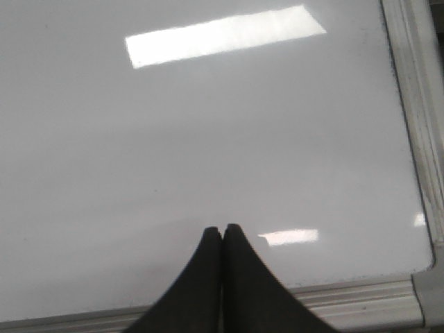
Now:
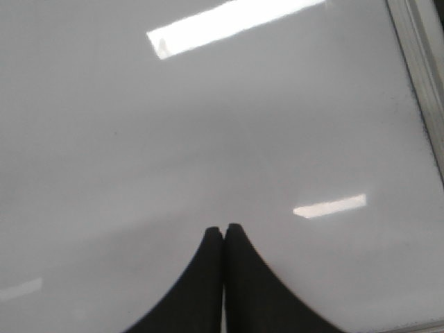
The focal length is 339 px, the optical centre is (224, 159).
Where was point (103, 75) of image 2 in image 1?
out of view
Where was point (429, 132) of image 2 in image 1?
[396, 72]
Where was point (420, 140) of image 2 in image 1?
[386, 81]
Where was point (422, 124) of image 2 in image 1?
[390, 64]
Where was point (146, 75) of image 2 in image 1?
out of view
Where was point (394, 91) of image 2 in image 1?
[364, 28]
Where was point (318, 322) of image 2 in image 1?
on the gripper
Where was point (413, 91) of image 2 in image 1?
[383, 29]
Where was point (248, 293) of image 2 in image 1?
on the gripper
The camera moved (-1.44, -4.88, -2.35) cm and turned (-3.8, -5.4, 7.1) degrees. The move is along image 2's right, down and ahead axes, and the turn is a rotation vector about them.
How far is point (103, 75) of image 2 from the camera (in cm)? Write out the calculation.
Match in image 1: out of view, so can't triangulate
Depth ≈ 20.0 cm
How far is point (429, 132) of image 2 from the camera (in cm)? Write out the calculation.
Match in image 1: (396, 72)
Lens distortion: small
With the camera's turn undone = (396, 72) rotated by (3.8, 5.4, -7.1) degrees = (428, 18)
Parallax in y = 18 - 132 = -114 px
Pixels from centre = 18 - 159 = -141 px
Depth = (focal length * move down - pixels from centre * move ahead) / parallax = (339 * (-4.88) - (-141) * (-2.35)) / (-114) = (-1654.32 - 331.35) / (-114) = -1985.67 / (-114) = 17.4 cm
